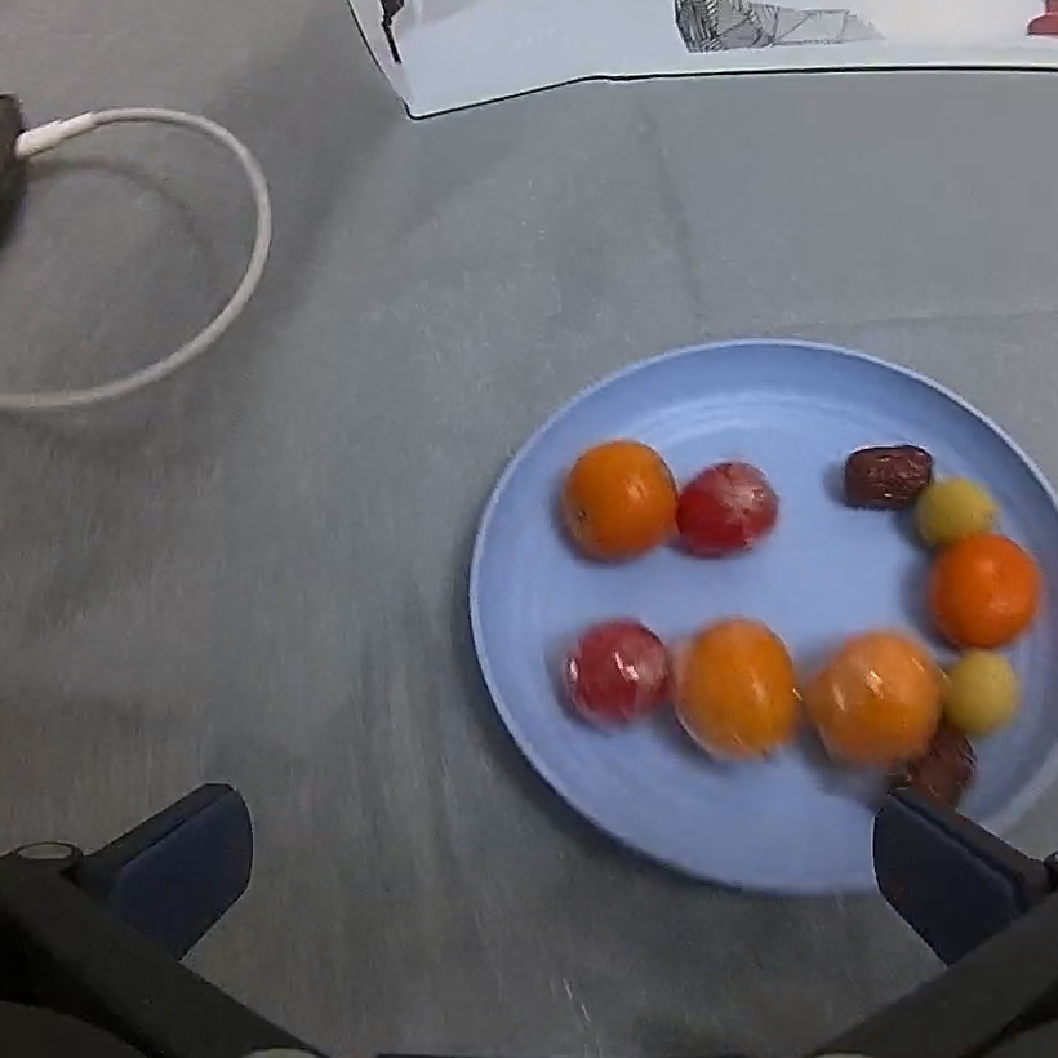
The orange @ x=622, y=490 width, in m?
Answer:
about 0.037 m
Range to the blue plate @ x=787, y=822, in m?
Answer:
about 0.270 m
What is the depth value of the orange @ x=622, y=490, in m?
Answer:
about 0.303 m
